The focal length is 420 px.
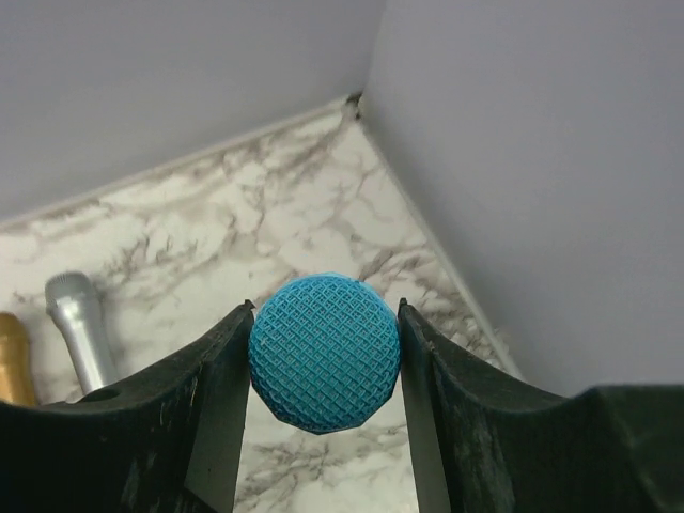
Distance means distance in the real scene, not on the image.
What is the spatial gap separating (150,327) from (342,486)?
0.885ft

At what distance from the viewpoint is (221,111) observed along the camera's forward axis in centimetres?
50.6

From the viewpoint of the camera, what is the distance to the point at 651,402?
0.03 metres

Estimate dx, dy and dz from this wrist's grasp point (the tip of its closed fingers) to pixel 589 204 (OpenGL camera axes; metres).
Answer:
(0.215, 0.066, -0.207)

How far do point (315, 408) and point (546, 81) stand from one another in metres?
0.34

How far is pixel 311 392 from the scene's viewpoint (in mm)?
118

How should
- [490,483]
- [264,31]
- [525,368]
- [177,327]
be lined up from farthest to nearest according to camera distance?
[525,368]
[177,327]
[264,31]
[490,483]

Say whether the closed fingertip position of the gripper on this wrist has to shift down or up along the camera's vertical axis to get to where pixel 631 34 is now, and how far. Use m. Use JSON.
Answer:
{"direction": "up", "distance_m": 0.168}

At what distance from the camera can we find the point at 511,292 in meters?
0.49

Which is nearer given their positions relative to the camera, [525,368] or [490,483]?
[490,483]

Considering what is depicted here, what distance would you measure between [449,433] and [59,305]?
0.45m

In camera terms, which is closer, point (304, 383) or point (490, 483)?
point (490, 483)

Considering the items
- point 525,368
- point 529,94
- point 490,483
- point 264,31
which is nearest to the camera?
point 490,483

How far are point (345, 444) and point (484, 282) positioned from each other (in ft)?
0.84

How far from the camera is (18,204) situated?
1.557ft

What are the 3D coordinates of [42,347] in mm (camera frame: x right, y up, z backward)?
(-320, -94, -439)

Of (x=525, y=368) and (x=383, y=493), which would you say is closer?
(x=383, y=493)

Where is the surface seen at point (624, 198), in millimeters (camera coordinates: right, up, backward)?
(218, 47, -324)

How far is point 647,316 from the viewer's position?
349 millimetres

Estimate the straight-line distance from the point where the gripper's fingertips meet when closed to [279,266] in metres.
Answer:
0.36

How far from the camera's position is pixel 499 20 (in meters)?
0.36

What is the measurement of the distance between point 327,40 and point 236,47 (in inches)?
4.45

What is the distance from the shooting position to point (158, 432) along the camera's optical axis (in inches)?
2.72

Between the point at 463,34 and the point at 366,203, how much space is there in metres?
0.23

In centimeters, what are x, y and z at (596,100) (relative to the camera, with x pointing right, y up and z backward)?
(19.0, 11.9, -31.2)

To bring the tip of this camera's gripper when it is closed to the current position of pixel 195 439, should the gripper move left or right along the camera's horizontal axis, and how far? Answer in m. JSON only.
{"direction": "left", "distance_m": 0.024}

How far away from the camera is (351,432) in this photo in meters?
0.46
